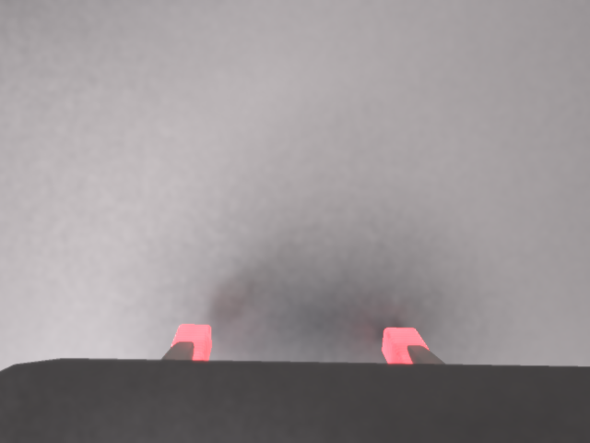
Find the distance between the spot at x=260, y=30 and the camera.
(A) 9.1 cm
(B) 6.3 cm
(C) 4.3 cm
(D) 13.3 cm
(D) 13.3 cm
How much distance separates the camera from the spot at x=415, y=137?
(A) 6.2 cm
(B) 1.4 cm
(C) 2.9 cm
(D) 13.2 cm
(D) 13.2 cm
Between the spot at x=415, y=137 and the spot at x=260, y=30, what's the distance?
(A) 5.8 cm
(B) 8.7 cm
(A) 5.8 cm
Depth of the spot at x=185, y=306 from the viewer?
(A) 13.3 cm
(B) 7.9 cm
(A) 13.3 cm
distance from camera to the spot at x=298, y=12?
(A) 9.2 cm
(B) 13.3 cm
(B) 13.3 cm
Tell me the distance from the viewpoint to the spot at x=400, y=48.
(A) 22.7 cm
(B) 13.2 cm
(B) 13.2 cm
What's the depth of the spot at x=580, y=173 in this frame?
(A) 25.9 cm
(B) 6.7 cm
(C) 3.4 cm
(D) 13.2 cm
(D) 13.2 cm
